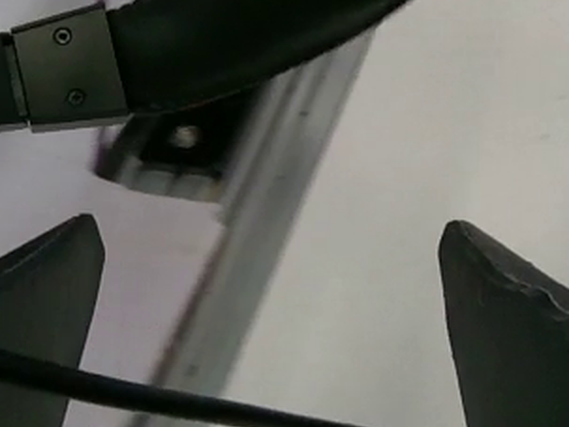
closer to camera (the spot at 568,307 vs the spot at 278,91) ... spot at 568,307
nearest pick (the spot at 49,371, the spot at 538,209) ... spot at 49,371
measured distance the spot at 4,207 to the spot at 278,91 (centimeters) ... 21
extra camera distance the spot at 34,185 compared to the spot at 352,15 (centimeters) ... 38
sensor-to-spot at 4,207 distance (centimeters) ... 53
